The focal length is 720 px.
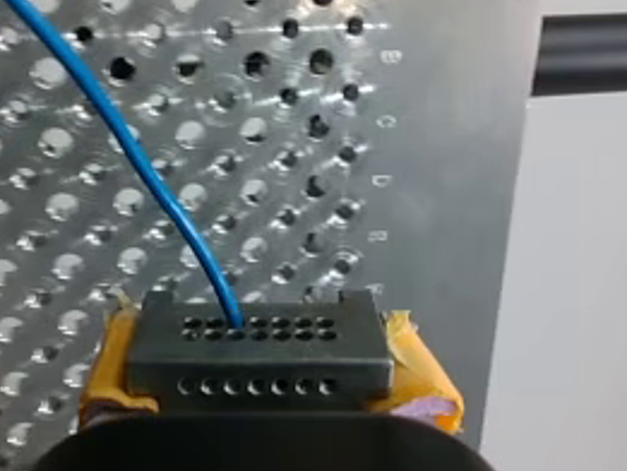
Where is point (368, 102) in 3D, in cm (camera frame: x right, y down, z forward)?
(1.7, -4.2, 23.1)

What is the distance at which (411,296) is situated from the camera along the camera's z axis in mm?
263

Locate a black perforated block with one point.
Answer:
[260, 347]

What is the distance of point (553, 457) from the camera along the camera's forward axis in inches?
14.36

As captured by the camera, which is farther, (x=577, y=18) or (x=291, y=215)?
(x=577, y=18)

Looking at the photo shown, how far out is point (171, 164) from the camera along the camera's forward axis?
0.720 ft

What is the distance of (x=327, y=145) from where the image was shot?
0.762 ft

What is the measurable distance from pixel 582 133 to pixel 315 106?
0.411 ft

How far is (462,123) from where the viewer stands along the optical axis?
0.243 m

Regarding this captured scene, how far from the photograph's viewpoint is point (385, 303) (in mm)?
261

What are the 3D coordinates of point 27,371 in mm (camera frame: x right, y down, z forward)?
(-94, 45, 230)

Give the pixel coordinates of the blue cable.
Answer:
(118,116)

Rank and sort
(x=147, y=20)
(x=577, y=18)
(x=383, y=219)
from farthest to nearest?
(x=577, y=18) → (x=383, y=219) → (x=147, y=20)

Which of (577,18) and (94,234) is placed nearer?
(94,234)

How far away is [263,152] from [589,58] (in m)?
0.135

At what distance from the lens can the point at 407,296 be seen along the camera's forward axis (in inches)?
10.31

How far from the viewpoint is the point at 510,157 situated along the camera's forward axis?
0.253 m

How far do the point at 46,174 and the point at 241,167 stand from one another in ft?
0.194
